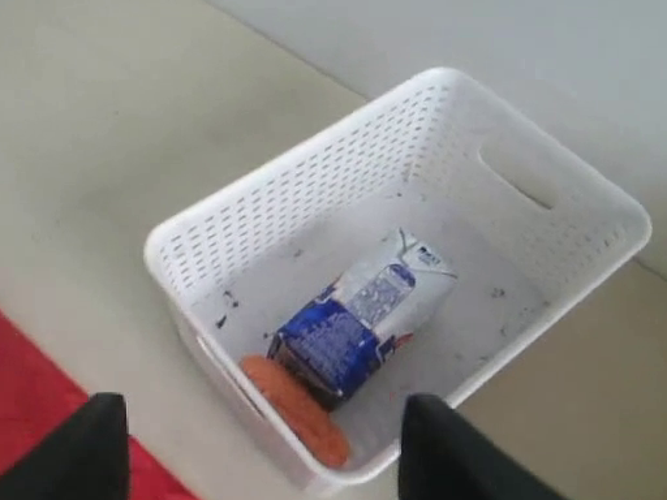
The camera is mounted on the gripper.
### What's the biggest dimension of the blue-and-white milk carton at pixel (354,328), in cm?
10.4 cm

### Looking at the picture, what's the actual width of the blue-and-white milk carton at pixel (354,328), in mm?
45 mm

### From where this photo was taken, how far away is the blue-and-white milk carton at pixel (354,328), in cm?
31.8 cm

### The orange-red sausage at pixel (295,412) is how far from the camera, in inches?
12.6 in

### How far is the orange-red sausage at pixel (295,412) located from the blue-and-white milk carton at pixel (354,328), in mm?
51 mm

